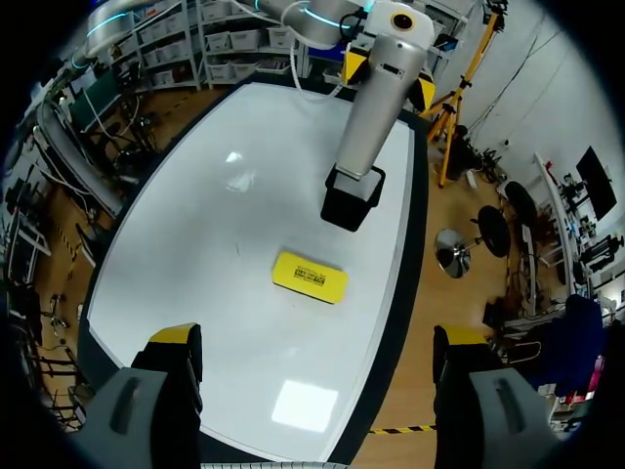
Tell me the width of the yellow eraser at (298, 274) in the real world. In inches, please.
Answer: 1.9
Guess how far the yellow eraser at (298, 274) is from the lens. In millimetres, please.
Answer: 299
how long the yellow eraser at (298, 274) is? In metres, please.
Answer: 0.109
